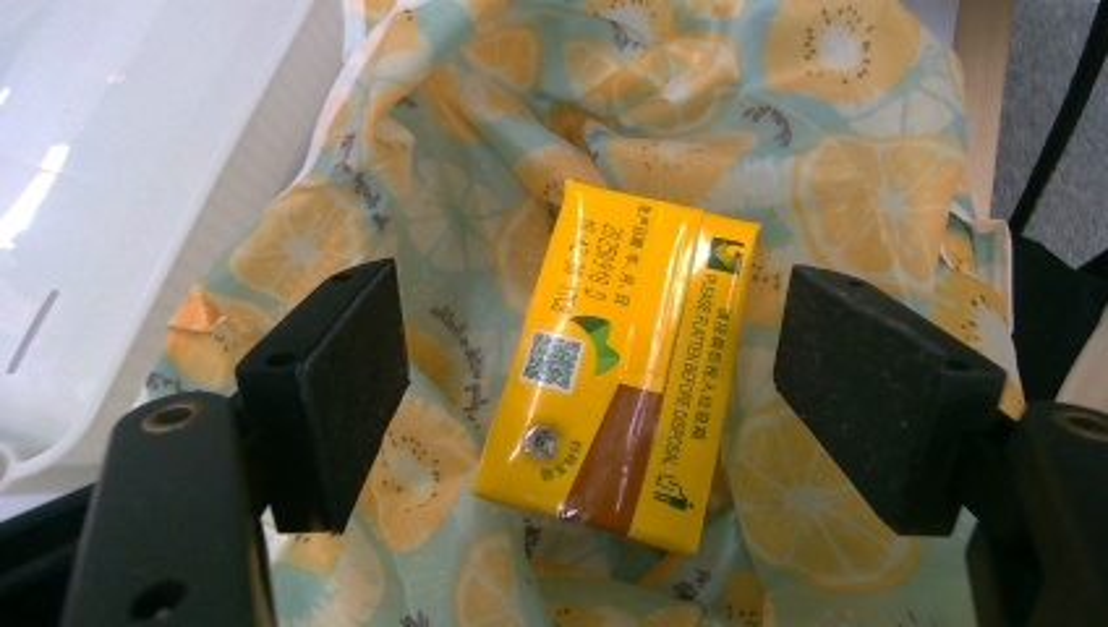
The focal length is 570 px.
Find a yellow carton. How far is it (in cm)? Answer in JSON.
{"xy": [602, 448], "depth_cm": 9.8}
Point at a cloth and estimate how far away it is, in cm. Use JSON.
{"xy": [766, 111], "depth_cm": 17.8}
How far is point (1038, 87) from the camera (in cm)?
99.3
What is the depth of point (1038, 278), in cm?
33.9
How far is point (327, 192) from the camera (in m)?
0.149
